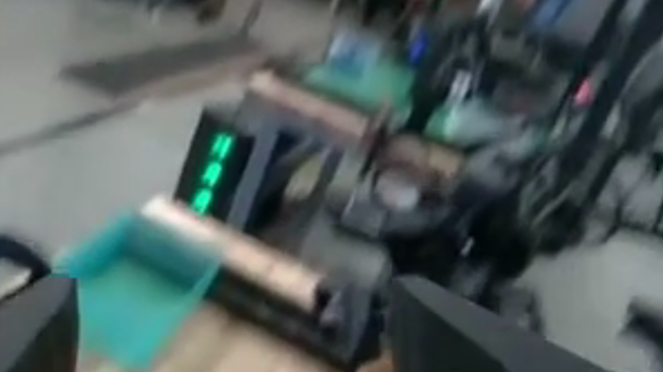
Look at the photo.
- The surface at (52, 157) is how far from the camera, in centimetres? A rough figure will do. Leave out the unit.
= 302
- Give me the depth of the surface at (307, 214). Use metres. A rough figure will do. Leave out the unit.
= 3.08
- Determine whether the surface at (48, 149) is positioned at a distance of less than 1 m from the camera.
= No.
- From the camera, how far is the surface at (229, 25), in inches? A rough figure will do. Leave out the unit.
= 202
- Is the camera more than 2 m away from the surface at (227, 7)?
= Yes.
